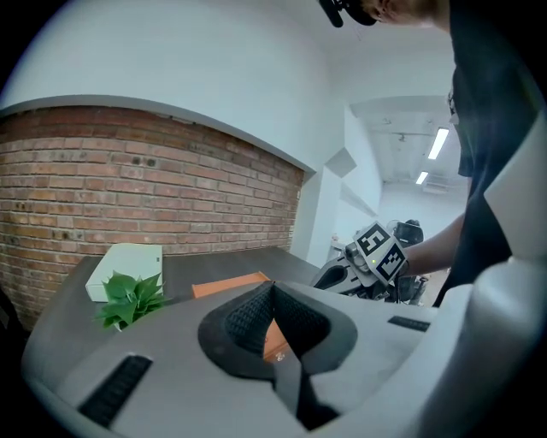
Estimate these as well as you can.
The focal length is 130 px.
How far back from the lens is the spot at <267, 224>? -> 98 cm
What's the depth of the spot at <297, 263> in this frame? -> 80 cm
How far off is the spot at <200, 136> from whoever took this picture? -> 56 cm
